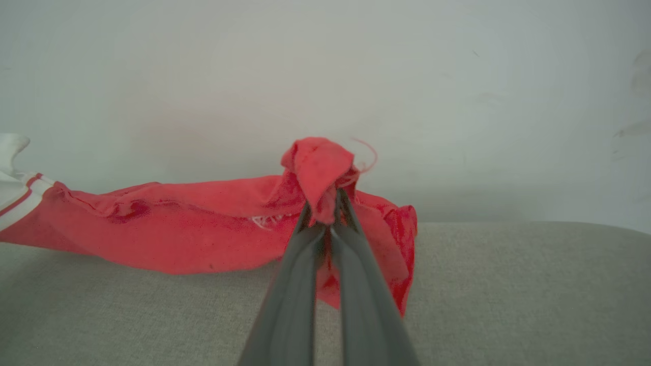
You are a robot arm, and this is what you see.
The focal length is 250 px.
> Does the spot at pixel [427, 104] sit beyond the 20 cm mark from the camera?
yes
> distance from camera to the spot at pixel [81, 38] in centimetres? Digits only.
28.7
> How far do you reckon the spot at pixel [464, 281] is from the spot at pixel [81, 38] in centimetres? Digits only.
49.6
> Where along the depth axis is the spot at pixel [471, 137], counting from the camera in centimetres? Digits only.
34.4
